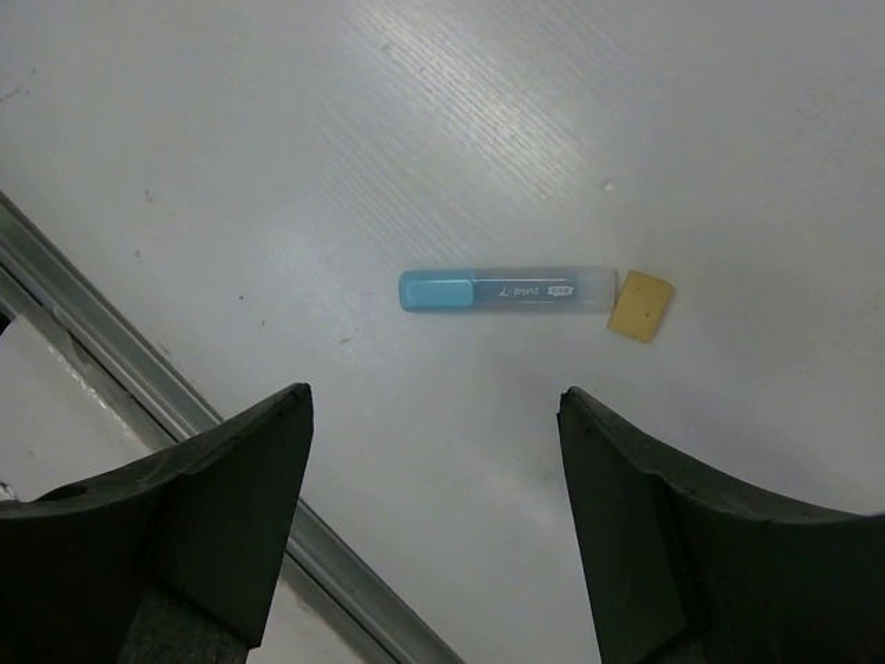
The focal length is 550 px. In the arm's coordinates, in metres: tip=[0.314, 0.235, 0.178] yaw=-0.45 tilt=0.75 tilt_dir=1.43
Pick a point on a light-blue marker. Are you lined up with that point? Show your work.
Light-blue marker: at (505, 289)
Where the gripper would land if lowered straight down: (524, 316)
Error right in the image ≈ -0.009 m
Error up in the image ≈ 0.016 m
Image right, in the arm's axes = (cos(yaw), sin(yaw)) = (cos(-0.45), sin(-0.45)) = (0.900, -0.435)
Image up, in the arm's axes = (-sin(yaw), cos(yaw)) = (0.435, 0.900)
Move = error right × image right + error up × image up = -0.009 × (0.900, -0.435) + 0.016 × (0.435, 0.900) = (-0.001, 0.018) m
Goal = tip + move = (0.314, 0.235) + (-0.001, 0.018) = (0.313, 0.253) m
Length of the move = √((-0.001)² + 0.018²) = 0.018 m
Lined up (within 0.02 m)? 0.018 < 0.02, so yes
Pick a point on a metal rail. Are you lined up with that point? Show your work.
Metal rail: at (97, 325)
Where the gripper would land if lowered straight down: (524, 316)
Error right in the image ≈ -0.311 m
Error up in the image ≈ -0.021 m
Image right, in the arm's axes = (cos(yaw), sin(yaw)) = (cos(-0.45), sin(-0.45)) = (0.900, -0.435)
Image up, in the arm's axes = (-sin(yaw), cos(yaw)) = (0.435, 0.900)
Move = error right × image right + error up × image up = -0.311 × (0.900, -0.435) + (-0.021) × (0.435, 0.900) = (-0.289, 0.116) m
Goal = tip + move = (0.314, 0.235) + (-0.289, 0.116) = (0.025, 0.351) m
Length of the move = √((-0.289)² + 0.116²) = 0.311 m
Lined up (within 0.02 m)? 0.311 ≥ 0.02, so no
